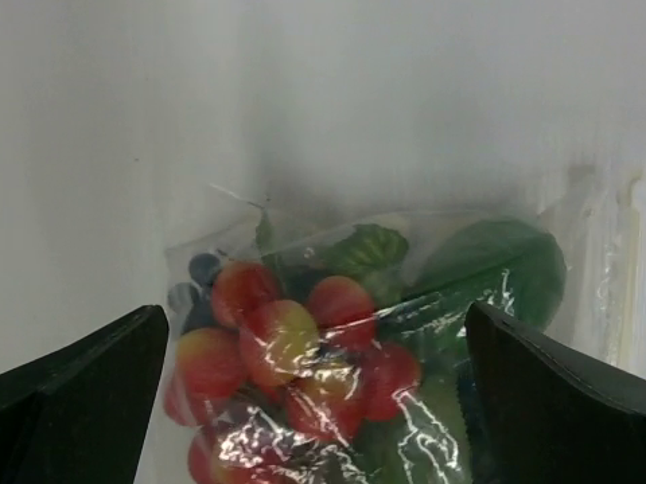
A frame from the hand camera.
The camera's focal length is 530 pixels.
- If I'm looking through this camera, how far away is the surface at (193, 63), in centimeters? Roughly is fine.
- 32 cm
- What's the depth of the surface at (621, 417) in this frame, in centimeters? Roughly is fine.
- 7 cm
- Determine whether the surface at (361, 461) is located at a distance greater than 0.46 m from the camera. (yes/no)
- No
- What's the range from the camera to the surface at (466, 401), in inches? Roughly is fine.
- 10 in
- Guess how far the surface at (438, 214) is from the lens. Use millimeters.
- 310 mm
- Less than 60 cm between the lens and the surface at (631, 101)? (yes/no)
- Yes
